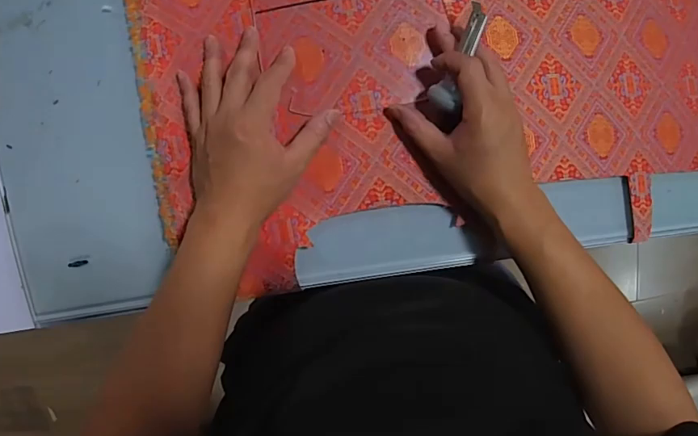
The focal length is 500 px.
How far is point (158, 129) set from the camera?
17.28 inches

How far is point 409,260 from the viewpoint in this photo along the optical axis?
18.57 inches

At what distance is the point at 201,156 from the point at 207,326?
14.5cm

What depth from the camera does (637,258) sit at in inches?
55.17

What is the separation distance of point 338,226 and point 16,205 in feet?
1.126

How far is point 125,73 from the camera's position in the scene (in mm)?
434

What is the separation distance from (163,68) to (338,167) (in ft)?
0.617

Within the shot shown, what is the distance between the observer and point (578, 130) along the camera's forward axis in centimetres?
45.5

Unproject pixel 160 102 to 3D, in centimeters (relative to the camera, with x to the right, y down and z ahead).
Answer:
(-17.1, -11.3, 43.5)

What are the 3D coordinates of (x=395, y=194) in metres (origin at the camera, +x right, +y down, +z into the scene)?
(0.043, -0.022, 0.457)

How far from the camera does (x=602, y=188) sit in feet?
1.524

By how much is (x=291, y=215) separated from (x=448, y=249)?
0.499 ft

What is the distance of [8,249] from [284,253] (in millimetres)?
311

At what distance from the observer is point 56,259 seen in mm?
456

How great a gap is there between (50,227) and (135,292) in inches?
4.64

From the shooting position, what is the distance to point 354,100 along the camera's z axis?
0.445 metres

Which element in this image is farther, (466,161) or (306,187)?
(306,187)

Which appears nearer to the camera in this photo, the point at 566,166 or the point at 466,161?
the point at 466,161

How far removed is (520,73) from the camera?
0.447 m

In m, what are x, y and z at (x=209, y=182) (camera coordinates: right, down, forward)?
(-0.115, -0.031, 0.404)
